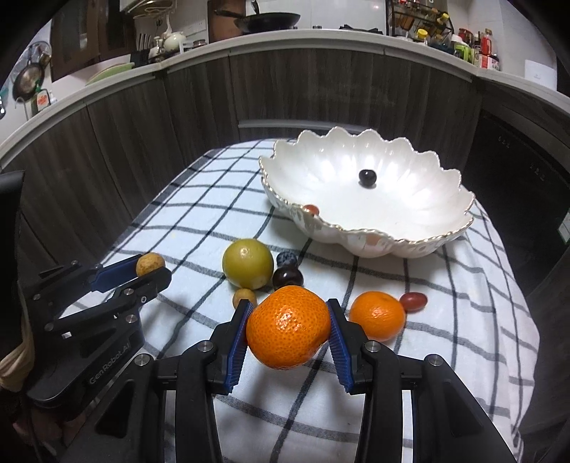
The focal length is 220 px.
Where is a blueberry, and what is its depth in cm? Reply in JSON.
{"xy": [285, 259], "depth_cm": 21.8}
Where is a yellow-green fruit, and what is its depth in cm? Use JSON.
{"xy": [248, 261], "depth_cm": 18.4}
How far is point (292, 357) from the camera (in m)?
0.08
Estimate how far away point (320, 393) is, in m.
0.14
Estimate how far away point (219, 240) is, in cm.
25.7
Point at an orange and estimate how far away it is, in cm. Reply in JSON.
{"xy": [288, 327], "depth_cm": 8.7}
